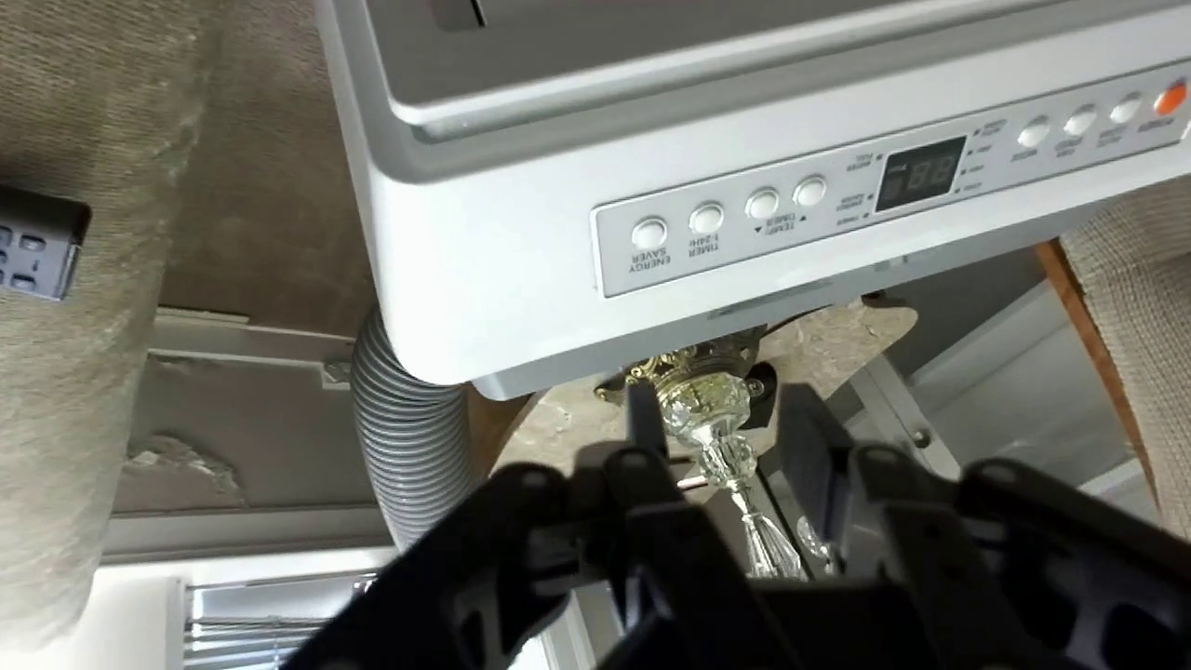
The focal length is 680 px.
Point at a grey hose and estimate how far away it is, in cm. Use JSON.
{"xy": [414, 447], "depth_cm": 77.9}
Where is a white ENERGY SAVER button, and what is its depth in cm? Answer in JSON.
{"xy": [649, 234], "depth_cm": 27.9}
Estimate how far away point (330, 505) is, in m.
1.190
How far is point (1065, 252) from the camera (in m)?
0.696
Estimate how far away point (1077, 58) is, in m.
0.293
